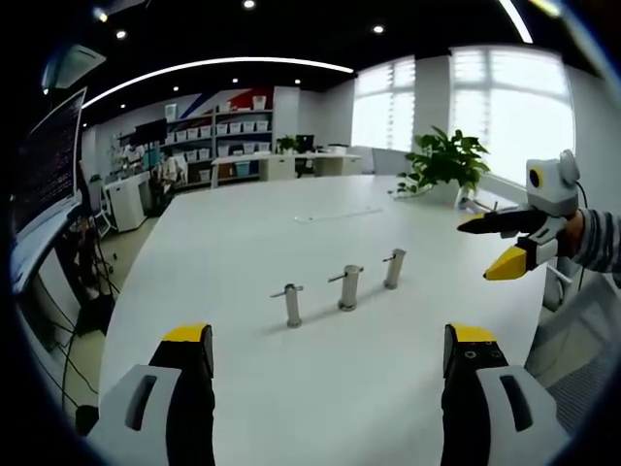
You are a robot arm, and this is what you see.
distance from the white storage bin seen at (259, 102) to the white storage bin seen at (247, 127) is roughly 0.75 meters
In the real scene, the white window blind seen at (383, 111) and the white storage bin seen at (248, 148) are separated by 3.22 meters, point to point.
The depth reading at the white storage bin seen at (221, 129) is 4.01 meters.
